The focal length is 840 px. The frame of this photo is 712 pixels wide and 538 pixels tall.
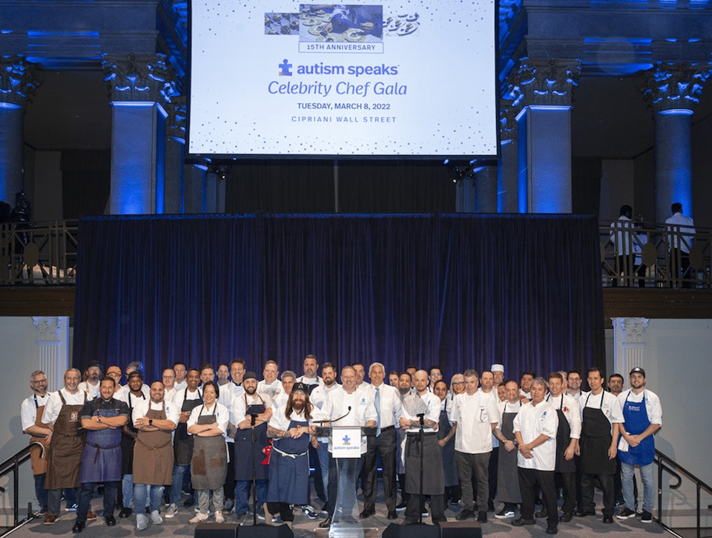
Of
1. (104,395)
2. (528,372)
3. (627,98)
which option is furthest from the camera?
(627,98)

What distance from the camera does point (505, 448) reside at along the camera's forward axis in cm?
882

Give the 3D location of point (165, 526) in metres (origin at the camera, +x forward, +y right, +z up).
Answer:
(8.38, -1.90, -2.57)

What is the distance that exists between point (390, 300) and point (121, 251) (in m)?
3.81

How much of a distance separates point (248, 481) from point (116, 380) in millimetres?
2071

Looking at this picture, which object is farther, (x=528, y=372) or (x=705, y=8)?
(x=705, y=8)

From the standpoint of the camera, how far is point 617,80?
17312 mm

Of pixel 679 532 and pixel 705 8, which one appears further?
pixel 705 8

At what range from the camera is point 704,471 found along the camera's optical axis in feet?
40.4

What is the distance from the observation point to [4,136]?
47.2 ft

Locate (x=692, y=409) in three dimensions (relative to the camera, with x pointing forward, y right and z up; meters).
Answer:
(12.24, 4.90, -2.05)

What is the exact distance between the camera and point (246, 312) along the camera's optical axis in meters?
11.5

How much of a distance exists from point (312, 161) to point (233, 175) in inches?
124

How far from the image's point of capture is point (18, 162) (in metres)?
14.4

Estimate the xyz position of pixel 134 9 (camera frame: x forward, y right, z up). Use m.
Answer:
(13.93, -3.67, 4.30)

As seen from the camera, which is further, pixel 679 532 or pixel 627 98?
pixel 627 98

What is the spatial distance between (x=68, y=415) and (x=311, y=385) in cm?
272

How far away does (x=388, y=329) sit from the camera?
11.5m

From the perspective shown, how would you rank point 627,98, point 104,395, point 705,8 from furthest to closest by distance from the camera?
point 627,98
point 705,8
point 104,395

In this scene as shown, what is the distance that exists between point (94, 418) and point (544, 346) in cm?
608

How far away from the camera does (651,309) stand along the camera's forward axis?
12.1 m

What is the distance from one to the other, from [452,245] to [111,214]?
16.0 ft

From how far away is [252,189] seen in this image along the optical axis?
2002 cm
